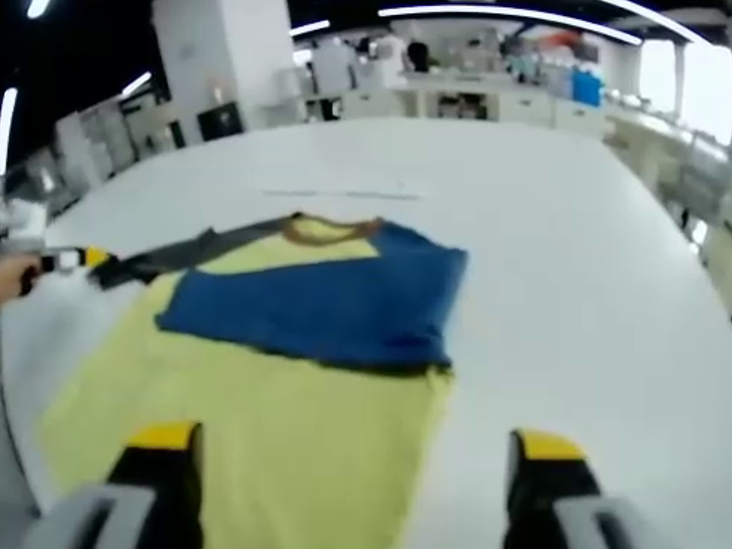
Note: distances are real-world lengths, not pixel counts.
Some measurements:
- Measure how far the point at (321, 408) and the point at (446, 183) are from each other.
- about 0.389 metres
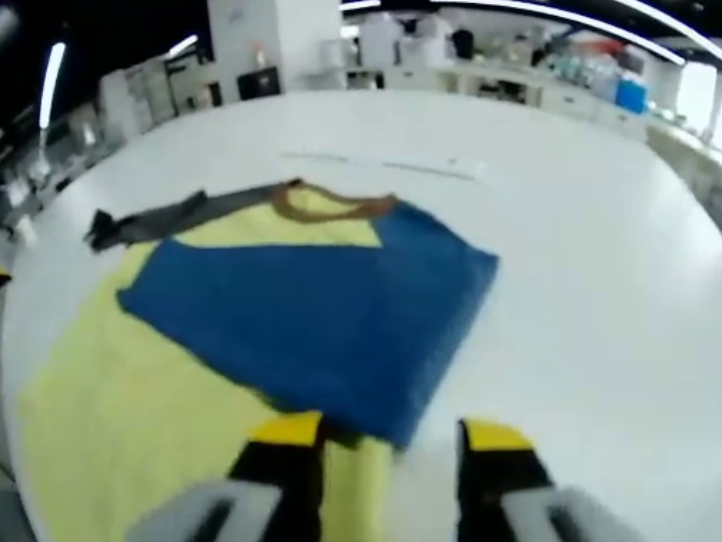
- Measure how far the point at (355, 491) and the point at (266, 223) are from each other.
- about 0.229 metres
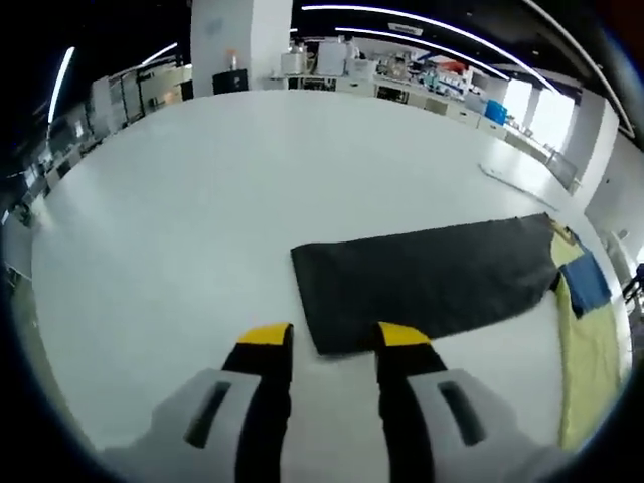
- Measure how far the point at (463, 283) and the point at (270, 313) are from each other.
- about 0.160 metres
